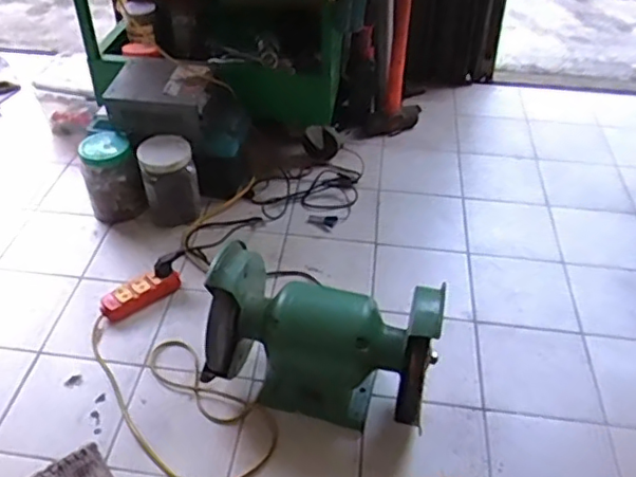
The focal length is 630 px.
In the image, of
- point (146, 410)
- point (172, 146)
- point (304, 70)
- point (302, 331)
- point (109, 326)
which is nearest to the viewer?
point (302, 331)

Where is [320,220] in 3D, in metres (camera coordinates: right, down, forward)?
(0.005, -0.041, 1.429)

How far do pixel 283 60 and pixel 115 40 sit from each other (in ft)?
1.55

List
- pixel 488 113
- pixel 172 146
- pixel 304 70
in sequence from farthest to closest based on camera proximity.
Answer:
pixel 488 113, pixel 304 70, pixel 172 146

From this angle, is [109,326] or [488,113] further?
[488,113]

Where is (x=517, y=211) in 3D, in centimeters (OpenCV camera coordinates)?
(46.8, -6.5, 150.8)

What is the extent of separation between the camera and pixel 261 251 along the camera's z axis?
1.35m

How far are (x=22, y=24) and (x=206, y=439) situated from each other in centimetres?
189.8

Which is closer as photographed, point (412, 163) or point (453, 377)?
point (453, 377)

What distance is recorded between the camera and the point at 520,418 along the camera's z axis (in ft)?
3.52

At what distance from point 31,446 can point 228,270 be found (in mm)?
429

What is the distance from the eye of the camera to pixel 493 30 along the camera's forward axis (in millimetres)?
1935

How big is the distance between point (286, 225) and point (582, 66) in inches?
58.68

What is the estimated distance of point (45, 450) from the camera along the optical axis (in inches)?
38.77

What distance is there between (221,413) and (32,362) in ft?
1.20

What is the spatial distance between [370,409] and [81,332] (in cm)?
55.1

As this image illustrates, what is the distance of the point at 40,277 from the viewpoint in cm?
127.4

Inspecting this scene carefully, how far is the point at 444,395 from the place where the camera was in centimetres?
108.9

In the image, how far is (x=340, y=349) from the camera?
943 millimetres

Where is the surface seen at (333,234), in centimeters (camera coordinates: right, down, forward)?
(3.4, -0.9, 140.9)

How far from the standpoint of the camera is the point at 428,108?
1772 millimetres

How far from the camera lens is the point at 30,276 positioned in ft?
4.20

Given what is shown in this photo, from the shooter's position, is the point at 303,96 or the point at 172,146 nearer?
the point at 172,146
